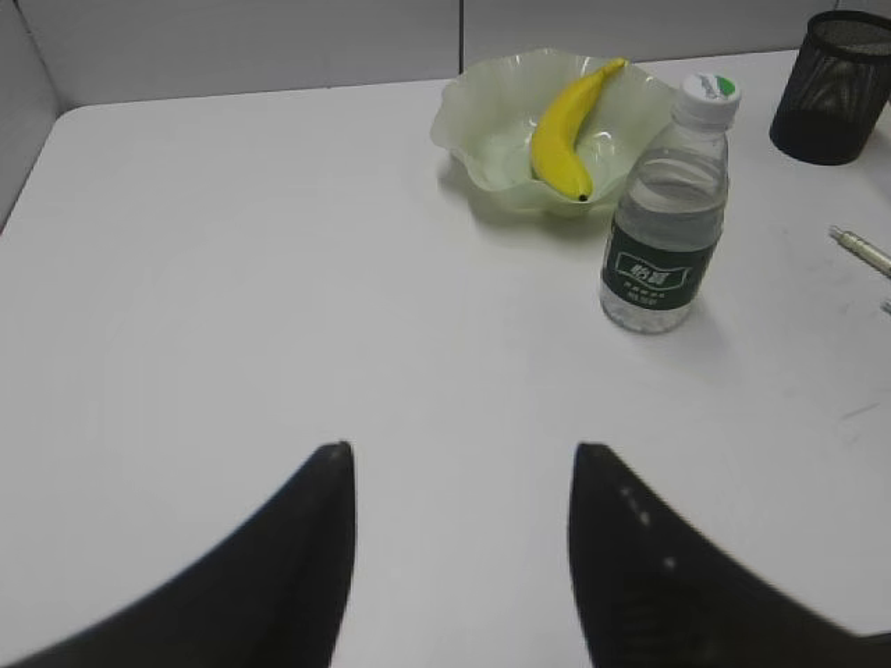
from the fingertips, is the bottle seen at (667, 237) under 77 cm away yes
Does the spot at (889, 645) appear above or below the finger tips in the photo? below
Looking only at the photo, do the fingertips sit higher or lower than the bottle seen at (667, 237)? lower
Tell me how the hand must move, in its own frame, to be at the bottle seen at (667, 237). right by 12.6 cm, then down by 3.2 cm, then forward by 29.1 cm
